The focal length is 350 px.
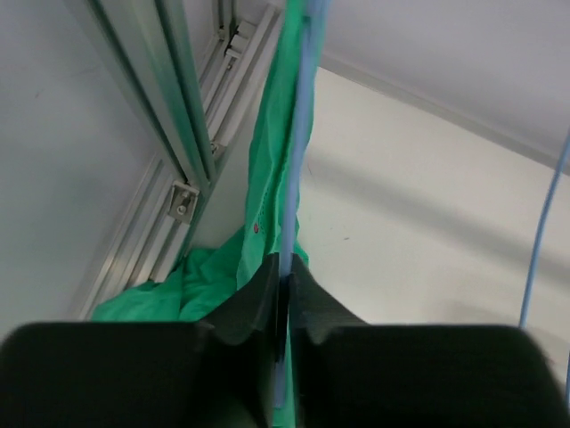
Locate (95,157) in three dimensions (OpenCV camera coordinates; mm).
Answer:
(-213, -69, 385)

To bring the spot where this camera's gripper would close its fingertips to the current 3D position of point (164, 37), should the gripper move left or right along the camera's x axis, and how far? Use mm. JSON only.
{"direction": "left", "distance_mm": 63}

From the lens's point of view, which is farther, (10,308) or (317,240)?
(317,240)

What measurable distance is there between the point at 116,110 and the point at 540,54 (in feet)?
1.791

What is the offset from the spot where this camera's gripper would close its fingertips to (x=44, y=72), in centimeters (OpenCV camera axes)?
(-18.5, -13.0, 11.6)

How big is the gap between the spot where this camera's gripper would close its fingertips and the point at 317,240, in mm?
385

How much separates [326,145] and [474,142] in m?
0.270

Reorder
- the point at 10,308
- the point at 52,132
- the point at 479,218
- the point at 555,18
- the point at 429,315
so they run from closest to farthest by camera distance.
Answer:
the point at 52,132 → the point at 10,308 → the point at 555,18 → the point at 429,315 → the point at 479,218

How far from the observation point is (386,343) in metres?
0.033

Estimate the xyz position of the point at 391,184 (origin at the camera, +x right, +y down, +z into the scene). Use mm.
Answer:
(170, -57, 568)

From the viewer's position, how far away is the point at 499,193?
1.956 feet

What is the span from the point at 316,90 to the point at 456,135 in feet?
0.843

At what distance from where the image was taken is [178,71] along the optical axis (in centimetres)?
21.7

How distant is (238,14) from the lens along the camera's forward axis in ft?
1.942

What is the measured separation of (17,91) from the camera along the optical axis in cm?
24.8

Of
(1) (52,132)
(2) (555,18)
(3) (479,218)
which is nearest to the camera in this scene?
(1) (52,132)

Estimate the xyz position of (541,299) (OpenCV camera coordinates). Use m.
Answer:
(0.421, 0.131, 0.570)

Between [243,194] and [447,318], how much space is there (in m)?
0.368

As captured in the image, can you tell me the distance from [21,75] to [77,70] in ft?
0.197

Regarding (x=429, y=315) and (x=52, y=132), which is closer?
(x=52, y=132)

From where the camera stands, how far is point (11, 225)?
0.965 ft

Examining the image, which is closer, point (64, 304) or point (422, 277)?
point (64, 304)

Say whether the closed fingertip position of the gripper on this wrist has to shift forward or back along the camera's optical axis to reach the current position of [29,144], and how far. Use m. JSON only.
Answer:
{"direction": "forward", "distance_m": 0.130}

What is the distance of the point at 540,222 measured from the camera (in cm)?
59.6

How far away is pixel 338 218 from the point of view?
1.780 ft

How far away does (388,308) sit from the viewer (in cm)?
52.7

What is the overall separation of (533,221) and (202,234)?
0.554 m
